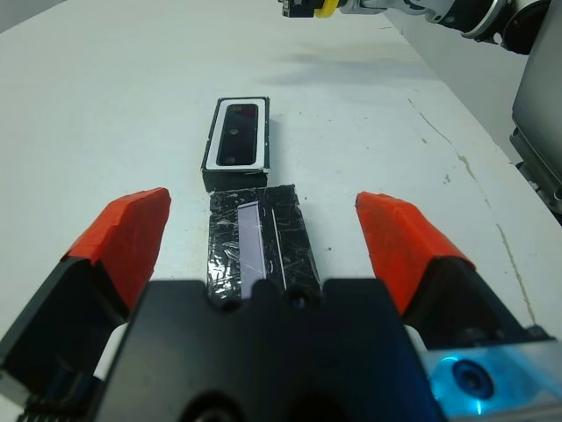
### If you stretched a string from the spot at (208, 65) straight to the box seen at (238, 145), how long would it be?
23.6 cm

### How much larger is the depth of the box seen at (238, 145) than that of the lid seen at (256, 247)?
6.6 cm

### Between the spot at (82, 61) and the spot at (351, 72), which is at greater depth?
the spot at (82, 61)

